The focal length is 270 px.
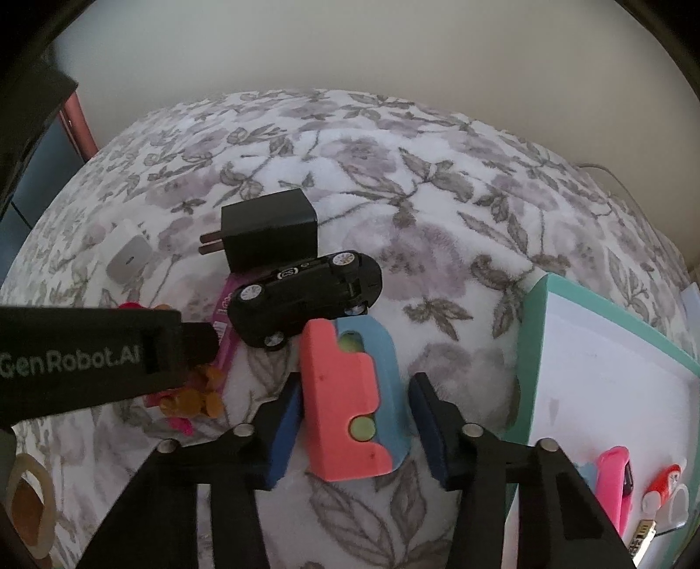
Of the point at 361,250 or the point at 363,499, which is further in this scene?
the point at 361,250

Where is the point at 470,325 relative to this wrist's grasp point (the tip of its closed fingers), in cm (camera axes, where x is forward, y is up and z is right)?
(0.5, 2.8, 6.1)

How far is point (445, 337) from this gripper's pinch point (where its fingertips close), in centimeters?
5.0

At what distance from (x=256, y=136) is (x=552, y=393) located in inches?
13.43

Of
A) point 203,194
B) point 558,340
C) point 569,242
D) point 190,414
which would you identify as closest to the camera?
point 190,414

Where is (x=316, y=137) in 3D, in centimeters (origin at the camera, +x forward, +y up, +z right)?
(21.2, 15.9, -3.5)

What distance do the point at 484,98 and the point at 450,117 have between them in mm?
78

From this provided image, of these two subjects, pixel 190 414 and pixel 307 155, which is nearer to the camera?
pixel 190 414

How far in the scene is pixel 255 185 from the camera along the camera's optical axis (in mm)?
188

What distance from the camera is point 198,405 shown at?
0.309 feet

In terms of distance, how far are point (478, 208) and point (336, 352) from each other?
151mm

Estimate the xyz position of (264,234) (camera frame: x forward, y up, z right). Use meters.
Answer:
(0.124, 0.036, -0.044)

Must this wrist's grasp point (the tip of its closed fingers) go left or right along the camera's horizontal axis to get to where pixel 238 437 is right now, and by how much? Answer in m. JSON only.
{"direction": "left", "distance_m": 0.037}

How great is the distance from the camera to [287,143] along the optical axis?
0.216 metres

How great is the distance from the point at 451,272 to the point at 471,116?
0.280 metres

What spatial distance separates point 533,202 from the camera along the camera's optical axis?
0.183 m

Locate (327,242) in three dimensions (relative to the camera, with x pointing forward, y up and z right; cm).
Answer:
(15.9, 4.0, -1.7)

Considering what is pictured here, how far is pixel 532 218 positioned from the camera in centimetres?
17.0

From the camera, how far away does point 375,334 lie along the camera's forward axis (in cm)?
11.3

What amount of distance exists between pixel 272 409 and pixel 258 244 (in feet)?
0.262

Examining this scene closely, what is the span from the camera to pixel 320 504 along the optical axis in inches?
3.75

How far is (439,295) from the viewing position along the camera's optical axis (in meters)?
0.143

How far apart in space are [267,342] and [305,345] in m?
0.025

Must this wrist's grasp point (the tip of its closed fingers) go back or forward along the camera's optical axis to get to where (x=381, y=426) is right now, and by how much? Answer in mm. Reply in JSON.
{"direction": "back", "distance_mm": 34}

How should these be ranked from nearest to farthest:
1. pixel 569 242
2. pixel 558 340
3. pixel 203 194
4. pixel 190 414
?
pixel 190 414 → pixel 558 340 → pixel 569 242 → pixel 203 194

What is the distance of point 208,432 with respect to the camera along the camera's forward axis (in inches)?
4.27

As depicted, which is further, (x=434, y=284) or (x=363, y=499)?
(x=434, y=284)
